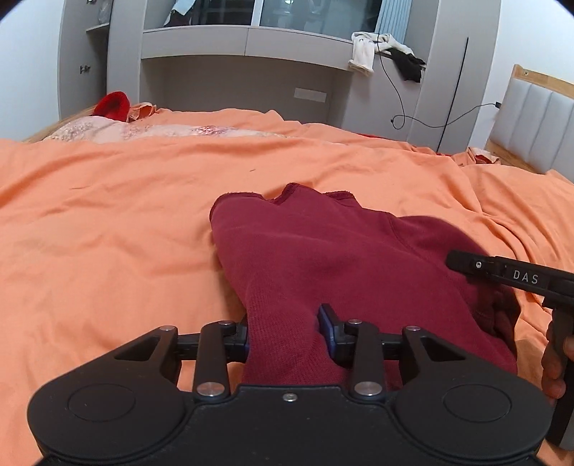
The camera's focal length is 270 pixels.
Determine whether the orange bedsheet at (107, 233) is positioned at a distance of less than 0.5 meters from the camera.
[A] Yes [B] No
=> A
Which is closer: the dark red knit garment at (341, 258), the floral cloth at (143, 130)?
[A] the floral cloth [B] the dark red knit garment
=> B
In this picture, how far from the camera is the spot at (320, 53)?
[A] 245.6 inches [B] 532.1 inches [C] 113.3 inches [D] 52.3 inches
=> D
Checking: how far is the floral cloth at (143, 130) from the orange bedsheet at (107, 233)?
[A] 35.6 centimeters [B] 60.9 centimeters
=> B
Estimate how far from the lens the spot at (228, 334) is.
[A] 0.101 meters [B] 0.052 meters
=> A
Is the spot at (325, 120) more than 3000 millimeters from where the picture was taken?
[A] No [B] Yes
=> A
